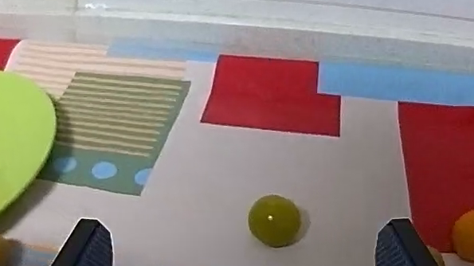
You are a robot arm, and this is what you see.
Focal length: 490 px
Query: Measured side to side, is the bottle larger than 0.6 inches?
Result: No bottle visible
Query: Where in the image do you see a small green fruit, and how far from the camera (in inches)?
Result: x=275, y=221, 10 inches
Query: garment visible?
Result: No
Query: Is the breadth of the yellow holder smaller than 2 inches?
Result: No yellow holder in this image
